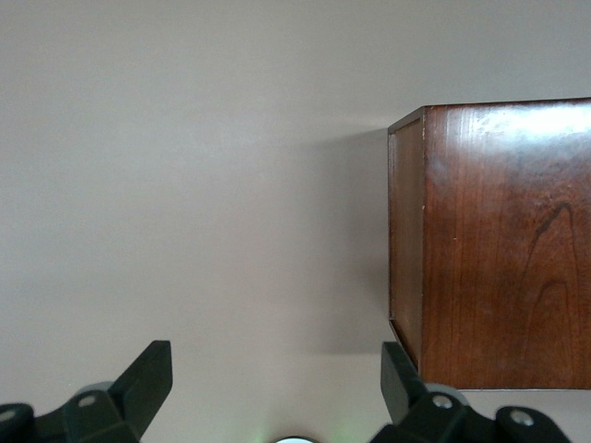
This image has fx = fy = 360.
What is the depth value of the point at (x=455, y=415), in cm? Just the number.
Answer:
10.2
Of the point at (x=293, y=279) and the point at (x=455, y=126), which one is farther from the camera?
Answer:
point at (x=293, y=279)
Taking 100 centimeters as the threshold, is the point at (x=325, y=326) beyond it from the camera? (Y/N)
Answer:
N.
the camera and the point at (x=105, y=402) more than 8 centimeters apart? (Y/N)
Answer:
Y.
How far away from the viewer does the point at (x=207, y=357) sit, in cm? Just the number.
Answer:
68.5
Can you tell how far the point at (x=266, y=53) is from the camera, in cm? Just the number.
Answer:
59.6
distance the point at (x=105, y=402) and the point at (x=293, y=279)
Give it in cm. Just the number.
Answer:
54.7
